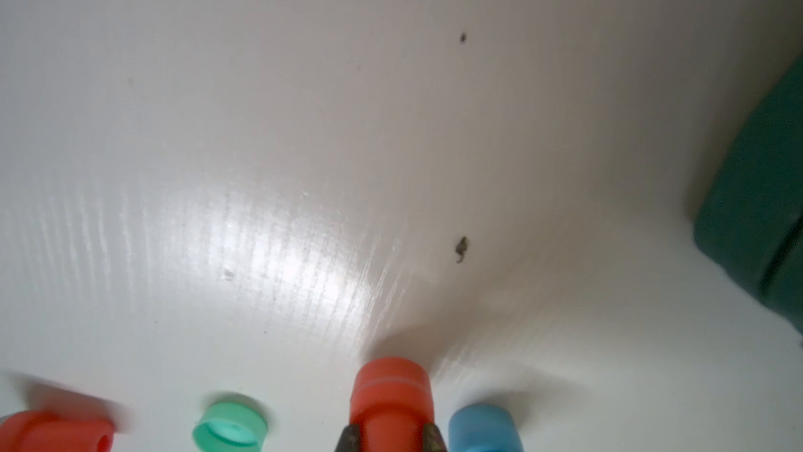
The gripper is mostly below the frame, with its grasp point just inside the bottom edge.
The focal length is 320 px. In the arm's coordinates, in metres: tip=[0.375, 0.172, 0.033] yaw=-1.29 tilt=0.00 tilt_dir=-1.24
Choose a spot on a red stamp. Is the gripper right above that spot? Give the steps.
Red stamp: at (391, 388)
Spot straight below the gripper: (392, 449)
Offset right in the image ≈ -0.001 m
Offset up in the image ≈ 0.015 m
Image right, in the arm's axes = (cos(yaw), sin(yaw)) = (cos(-1.29), sin(-1.29)) = (0.277, -0.961)
Image up, in the arm's axes = (-sin(yaw), cos(yaw)) = (0.961, 0.277)
Move = offset right · image right + offset up · image up = -0.001 · (0.277, -0.961) + 0.015 · (0.961, 0.277) = (0.014, 0.005) m
Goal = tip + move = (0.375, 0.172) + (0.014, 0.005) = (0.389, 0.177) m
Length of the move = √(0.014² + 0.005²) = 0.015 m
Lined up (within 0.02 m)? 0.015 < 0.02, so yes
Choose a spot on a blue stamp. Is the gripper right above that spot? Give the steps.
Blue stamp: at (486, 446)
Spot straight below the gripper: (392, 449)
Offset right in the image ≈ 0.032 m
Offset up in the image ≈ -0.013 m
Image right, in the arm's axes = (cos(yaw), sin(yaw)) = (cos(-1.29), sin(-1.29)) = (0.277, -0.961)
Image up, in the arm's axes = (-sin(yaw), cos(yaw)) = (0.961, 0.277)
Move = offset right · image right + offset up · image up = 0.032 · (0.277, -0.961) + (-0.013) · (0.961, 0.277) = (-0.004, -0.034) m
Goal = tip + move = (0.375, 0.172) + (-0.004, -0.034) = (0.371, 0.138) m
Length of the move = √((-0.004)² + (-0.034)²) = 0.034 m
Lined up (within 0.02 m)? 0.034 ≥ 0.02, so no
